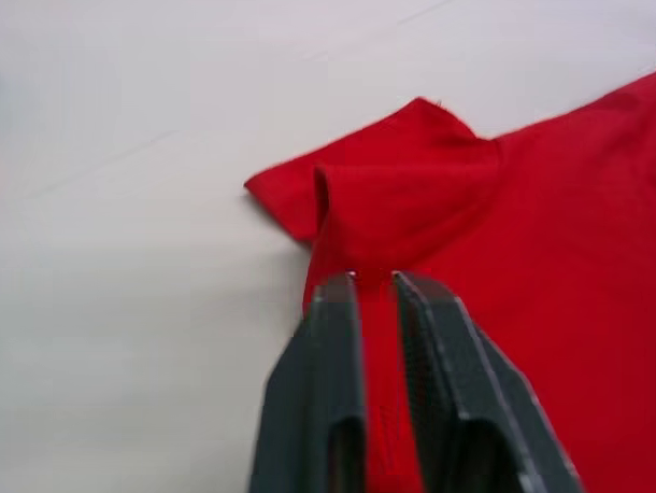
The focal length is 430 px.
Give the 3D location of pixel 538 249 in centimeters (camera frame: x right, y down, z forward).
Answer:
(9.9, 0.1, 19.8)

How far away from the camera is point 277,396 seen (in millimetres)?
62

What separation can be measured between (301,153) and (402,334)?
6.20 inches

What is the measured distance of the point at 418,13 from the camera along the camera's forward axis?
1.221ft

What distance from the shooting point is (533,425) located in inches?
2.26

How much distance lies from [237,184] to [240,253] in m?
0.045

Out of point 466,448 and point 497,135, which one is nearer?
point 466,448

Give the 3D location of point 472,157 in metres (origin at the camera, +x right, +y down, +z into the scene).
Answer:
(0.077, -0.047, 0.226)

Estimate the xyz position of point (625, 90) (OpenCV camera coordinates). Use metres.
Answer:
(0.193, -0.101, 0.271)

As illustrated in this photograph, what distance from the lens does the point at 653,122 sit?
0.255 metres

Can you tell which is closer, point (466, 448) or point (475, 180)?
point (466, 448)

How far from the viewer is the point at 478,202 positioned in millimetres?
201

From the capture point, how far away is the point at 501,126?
0.846ft

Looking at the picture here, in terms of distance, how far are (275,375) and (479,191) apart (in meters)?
0.165

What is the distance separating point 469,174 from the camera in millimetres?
201

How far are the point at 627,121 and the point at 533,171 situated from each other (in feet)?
0.276

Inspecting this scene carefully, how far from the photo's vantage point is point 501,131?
0.254 meters

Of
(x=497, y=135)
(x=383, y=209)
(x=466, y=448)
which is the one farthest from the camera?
(x=497, y=135)

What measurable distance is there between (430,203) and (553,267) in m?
0.066

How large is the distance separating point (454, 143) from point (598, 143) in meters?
0.085

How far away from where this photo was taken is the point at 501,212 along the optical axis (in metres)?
0.206

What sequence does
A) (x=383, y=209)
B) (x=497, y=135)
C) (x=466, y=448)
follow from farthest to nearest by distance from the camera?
1. (x=497, y=135)
2. (x=383, y=209)
3. (x=466, y=448)

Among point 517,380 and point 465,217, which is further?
point 465,217
